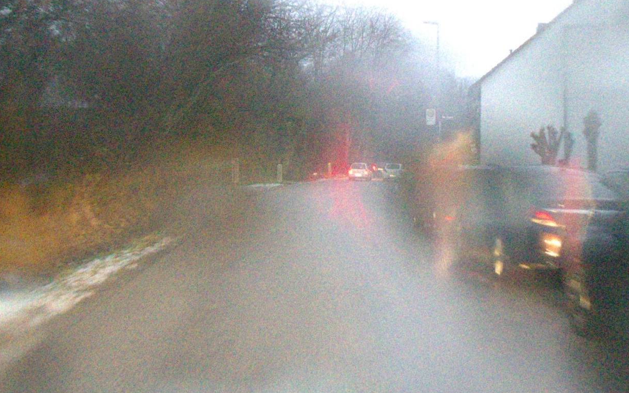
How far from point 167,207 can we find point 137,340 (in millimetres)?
21944

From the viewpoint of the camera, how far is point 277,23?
24439mm

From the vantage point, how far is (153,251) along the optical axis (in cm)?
1327

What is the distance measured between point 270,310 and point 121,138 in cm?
1305

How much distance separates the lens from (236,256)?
40.4 feet

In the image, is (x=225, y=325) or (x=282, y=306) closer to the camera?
(x=225, y=325)

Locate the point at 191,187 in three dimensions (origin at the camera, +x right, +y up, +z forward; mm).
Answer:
(-4762, 337, 31955)

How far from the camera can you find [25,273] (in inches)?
494

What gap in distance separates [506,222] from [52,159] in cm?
908

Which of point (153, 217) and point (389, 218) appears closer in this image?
point (389, 218)

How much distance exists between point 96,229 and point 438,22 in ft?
79.2

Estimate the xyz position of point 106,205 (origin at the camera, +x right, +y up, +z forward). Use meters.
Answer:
(-5.13, -0.22, 20.38)

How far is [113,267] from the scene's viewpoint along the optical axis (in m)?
11.2

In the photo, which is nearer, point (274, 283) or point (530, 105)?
point (274, 283)

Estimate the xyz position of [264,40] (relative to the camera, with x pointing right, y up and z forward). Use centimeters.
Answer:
(-145, 431, 2386)

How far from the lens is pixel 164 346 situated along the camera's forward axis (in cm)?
704

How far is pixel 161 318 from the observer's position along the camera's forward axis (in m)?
7.75

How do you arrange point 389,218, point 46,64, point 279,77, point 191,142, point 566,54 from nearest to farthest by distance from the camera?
point 46,64 < point 389,218 < point 191,142 < point 566,54 < point 279,77

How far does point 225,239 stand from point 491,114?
28.7 metres

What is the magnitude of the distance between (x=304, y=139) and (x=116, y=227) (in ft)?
162

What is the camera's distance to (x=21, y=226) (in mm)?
13525

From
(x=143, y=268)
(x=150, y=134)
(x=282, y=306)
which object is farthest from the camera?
(x=150, y=134)

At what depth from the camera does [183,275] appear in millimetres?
10280
